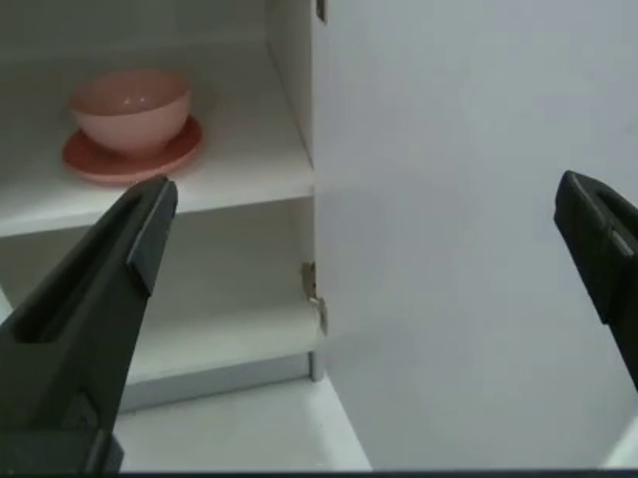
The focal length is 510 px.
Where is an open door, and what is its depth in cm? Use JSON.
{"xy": [505, 155], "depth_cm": 24.4}
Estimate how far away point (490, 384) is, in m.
0.307
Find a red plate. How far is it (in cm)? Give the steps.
Pixel: (175, 155)
Edge pixels: (63, 163), (200, 146)
Apparent size = √((200 - 63)² + (163 - 146)²) = 138 px
Physical size ≈ 15.4 cm
Distance = focal length · physical size / apparent size = 510 · 15.4 / 138 = 56.9 cm
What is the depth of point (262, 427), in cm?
74.8
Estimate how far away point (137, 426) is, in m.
0.748
